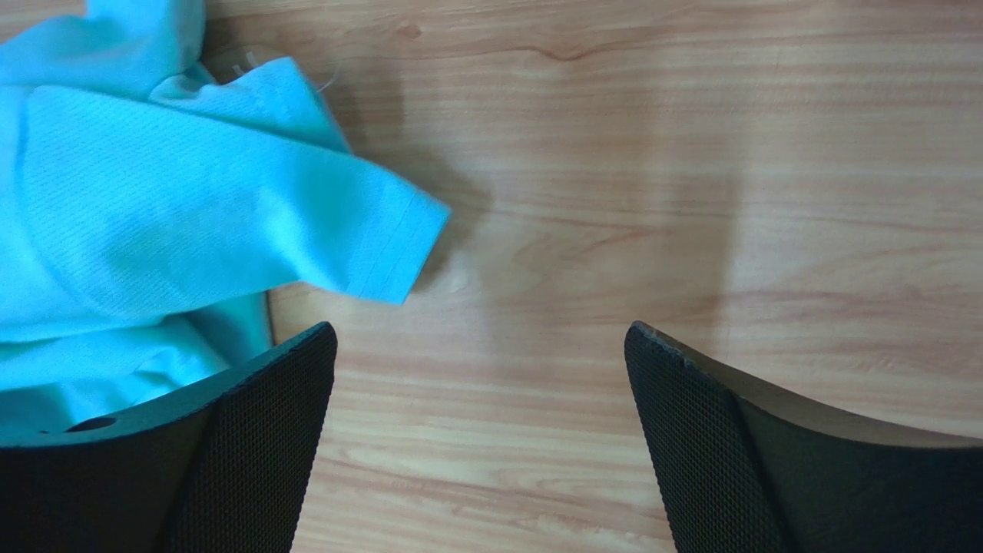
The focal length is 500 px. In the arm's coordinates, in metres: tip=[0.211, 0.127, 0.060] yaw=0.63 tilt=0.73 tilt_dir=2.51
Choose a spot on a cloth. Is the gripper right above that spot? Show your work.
Cloth: at (193, 197)
Going straight down, the gripper lands at: (519, 294)
Error right in the image ≈ -0.096 m
Error up in the image ≈ 0.042 m
Image right, in the arm's axes = (cos(yaw), sin(yaw)) = (cos(0.63), sin(0.63)) = (0.808, 0.589)
Image up, in the arm's axes = (-sin(yaw), cos(yaw)) = (-0.589, 0.808)
Move = error right · image right + error up · image up = -0.096 · (0.808, 0.589) + 0.042 · (-0.589, 0.808) = (-0.102, -0.023) m
Target = tip + move = (0.211, 0.127) + (-0.102, -0.023) = (0.109, 0.104) m
Length of the move = √((-0.102)² + (-0.023)²) = 0.105 m
Lined up (within 0.02 m)? 0.105 ≥ 0.02, so no
